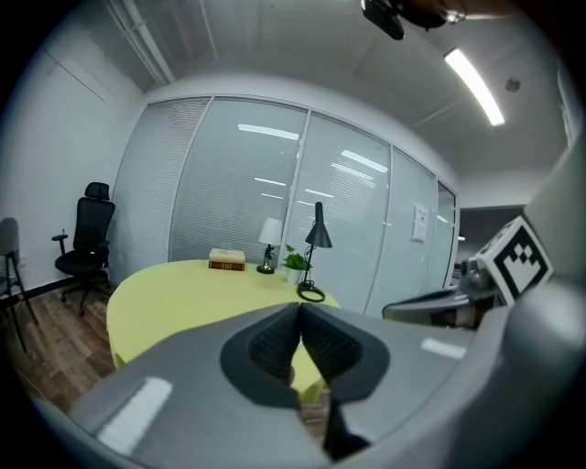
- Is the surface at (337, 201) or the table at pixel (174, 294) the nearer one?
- the table at pixel (174, 294)
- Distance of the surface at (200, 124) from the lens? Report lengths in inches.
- 40.4 in
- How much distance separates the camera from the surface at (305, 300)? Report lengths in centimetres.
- 61.8 cm
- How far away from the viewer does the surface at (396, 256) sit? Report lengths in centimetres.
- 146.3 cm
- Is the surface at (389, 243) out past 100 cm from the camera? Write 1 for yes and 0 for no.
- 1
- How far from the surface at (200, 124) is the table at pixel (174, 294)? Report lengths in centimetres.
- 159.5 cm
